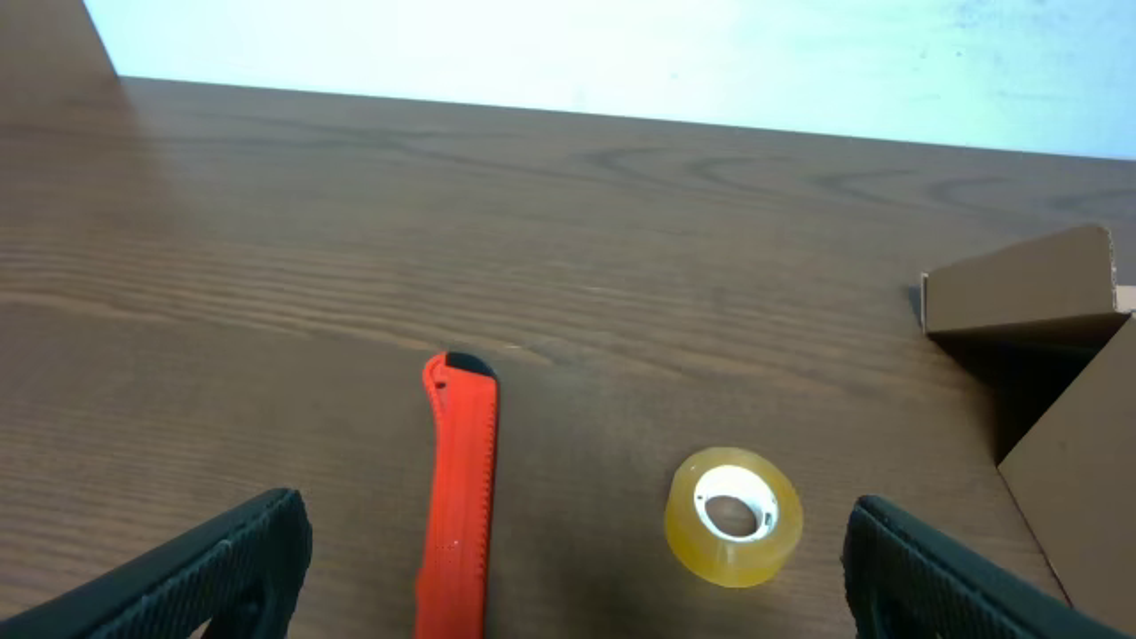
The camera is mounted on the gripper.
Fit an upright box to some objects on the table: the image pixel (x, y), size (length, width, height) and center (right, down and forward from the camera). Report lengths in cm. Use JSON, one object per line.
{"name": "clear tape roll", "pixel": [751, 558], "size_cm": [5.5, 5.2, 1.8], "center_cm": [6.8, 8.4, 24.1]}

